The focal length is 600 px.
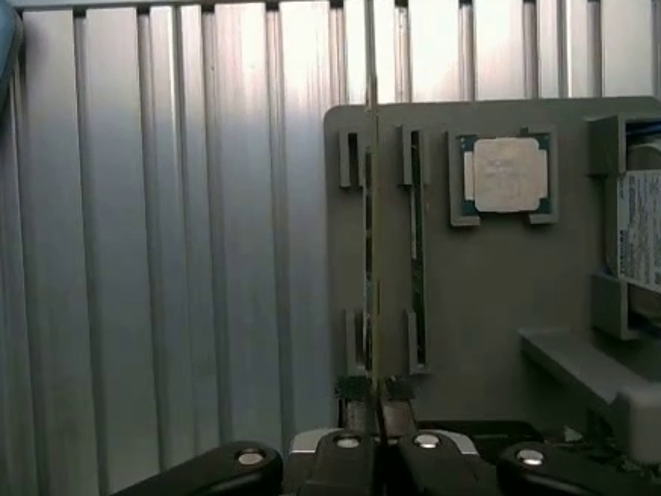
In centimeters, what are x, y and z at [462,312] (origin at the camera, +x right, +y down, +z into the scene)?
(8.1, 3.9, 36.7)

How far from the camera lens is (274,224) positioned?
1.219 feet

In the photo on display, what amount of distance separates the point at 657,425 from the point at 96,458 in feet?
1.061

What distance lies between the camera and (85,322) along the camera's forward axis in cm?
37.8

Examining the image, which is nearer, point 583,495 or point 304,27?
point 583,495

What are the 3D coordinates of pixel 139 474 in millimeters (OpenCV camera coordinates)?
(-121, 144, 388)

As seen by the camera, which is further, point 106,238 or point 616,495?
point 106,238

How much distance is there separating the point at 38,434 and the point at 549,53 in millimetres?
402

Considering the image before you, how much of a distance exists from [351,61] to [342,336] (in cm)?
17.0

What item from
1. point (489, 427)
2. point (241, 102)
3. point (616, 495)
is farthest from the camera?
point (241, 102)

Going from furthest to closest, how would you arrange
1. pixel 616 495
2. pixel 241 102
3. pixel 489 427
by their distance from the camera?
pixel 241 102, pixel 489 427, pixel 616 495

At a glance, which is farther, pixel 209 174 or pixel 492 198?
pixel 209 174

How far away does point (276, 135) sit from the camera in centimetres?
36.8

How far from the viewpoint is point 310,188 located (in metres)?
0.367

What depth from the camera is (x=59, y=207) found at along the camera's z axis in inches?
14.62

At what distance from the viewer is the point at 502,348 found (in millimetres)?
370

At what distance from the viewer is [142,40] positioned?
0.366 metres

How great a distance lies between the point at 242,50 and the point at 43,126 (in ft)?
0.436

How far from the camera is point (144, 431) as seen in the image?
0.385 m

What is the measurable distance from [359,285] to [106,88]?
19.8 centimetres

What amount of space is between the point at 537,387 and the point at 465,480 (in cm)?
30.1

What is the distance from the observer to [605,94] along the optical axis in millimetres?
360

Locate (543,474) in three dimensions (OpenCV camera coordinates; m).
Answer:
(0.035, 0.037, 0.098)
